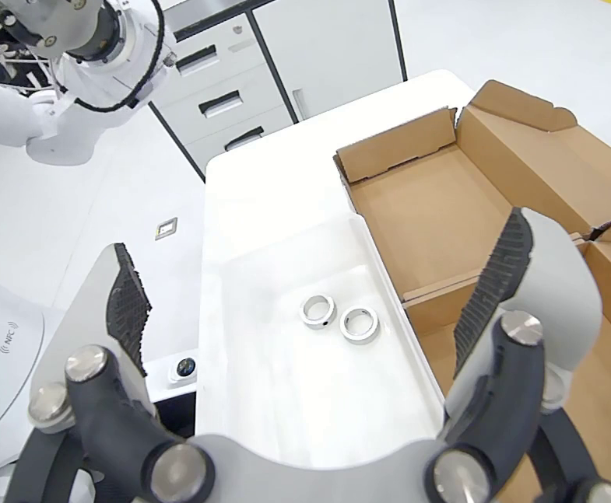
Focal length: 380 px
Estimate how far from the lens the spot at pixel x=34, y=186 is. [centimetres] Approximately 290.6 cm.
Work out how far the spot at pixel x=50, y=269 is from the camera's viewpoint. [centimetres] Approximately 210.3 cm.
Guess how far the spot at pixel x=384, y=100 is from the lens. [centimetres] Approximately 78.9 cm.
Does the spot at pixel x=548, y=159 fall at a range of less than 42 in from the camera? Yes.
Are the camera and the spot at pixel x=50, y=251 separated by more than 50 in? Yes.
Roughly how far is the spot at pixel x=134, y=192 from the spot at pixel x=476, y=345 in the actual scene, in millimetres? Approximately 2542 mm.
